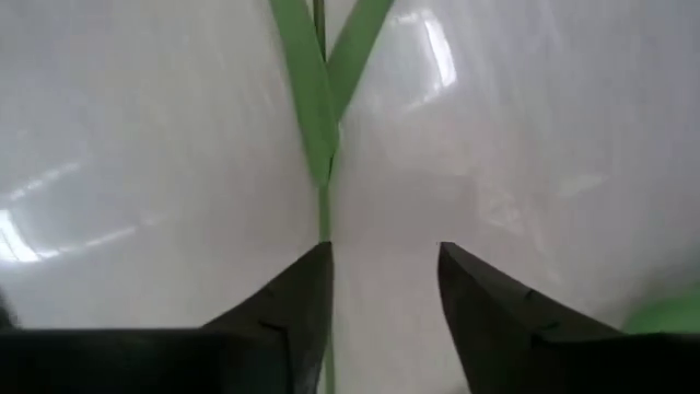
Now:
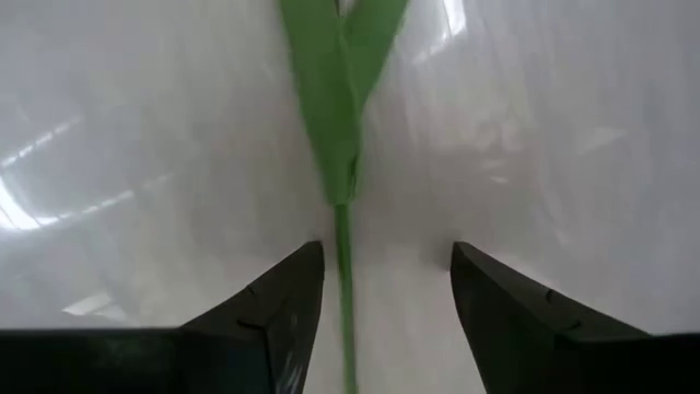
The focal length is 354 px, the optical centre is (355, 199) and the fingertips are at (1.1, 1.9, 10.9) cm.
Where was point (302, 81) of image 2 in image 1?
[296, 114]
